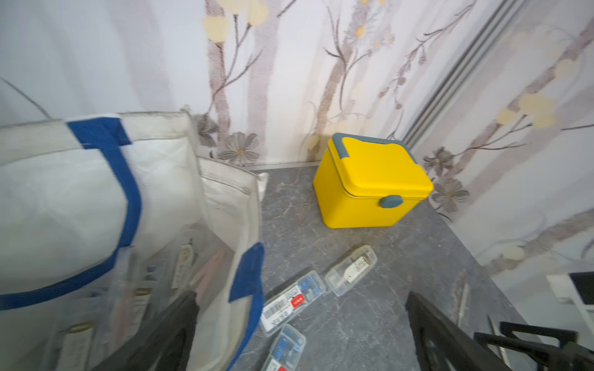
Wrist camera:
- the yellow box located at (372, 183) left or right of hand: Right.
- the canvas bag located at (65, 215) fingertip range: 11 inches.
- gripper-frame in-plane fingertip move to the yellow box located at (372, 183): 5 inches right, then 3 inches down.
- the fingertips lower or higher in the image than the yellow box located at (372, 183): Lower.
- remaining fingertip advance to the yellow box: 11 inches.
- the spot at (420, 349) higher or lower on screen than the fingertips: Lower.
